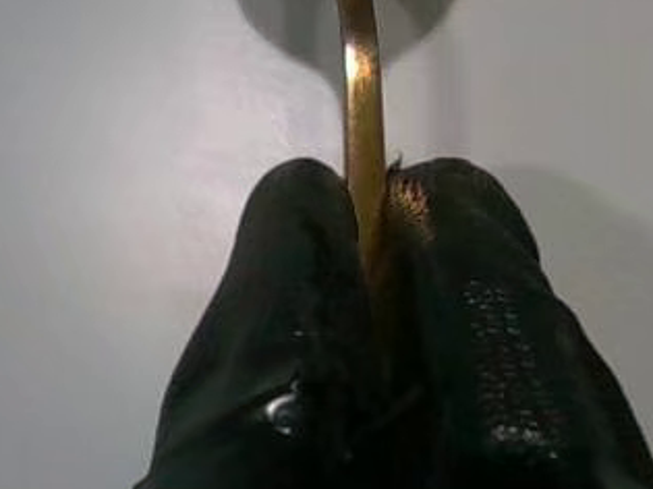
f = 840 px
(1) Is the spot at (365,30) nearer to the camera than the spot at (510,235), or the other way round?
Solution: the spot at (510,235)
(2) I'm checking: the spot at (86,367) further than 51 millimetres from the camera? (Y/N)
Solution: Y
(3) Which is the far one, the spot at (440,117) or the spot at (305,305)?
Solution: the spot at (440,117)
